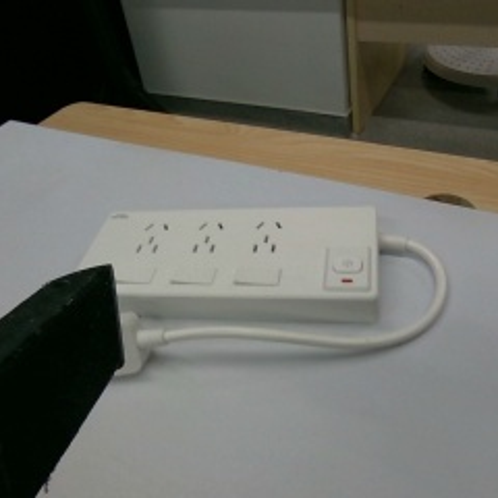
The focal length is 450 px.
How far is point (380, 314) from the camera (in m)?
0.288
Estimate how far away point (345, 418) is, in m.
0.243
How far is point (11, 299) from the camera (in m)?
0.346
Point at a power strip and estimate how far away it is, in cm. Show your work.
Pixel: (227, 264)
Edges: (81, 264), (376, 264)
Apparent span = 376 - 81 = 295 px
Real span ~ 20.8 cm
Depth = focal length * real span / apparent span = 450 * 20.8 / 295 = 31.7 cm
